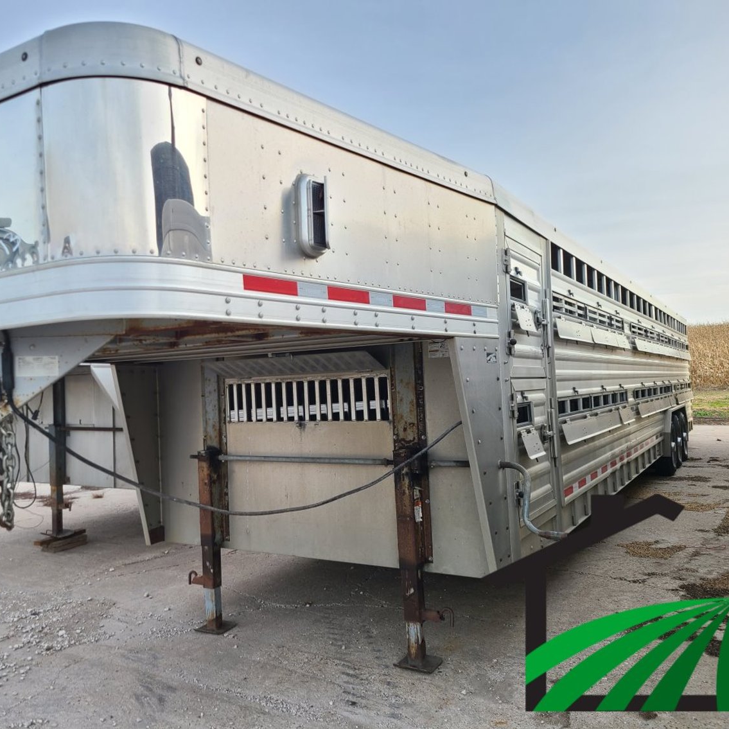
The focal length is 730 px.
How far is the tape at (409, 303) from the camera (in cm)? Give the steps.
Edge pixels: (392, 300), (426, 305)
Actual size ≈ 14.7 cm
Size in the image = √((426 - 392)² + (305 - 300)²) = 34 px
Depth = focal length × actual size / size in the image = 730 × 14.7 / 34 = 315.6 cm
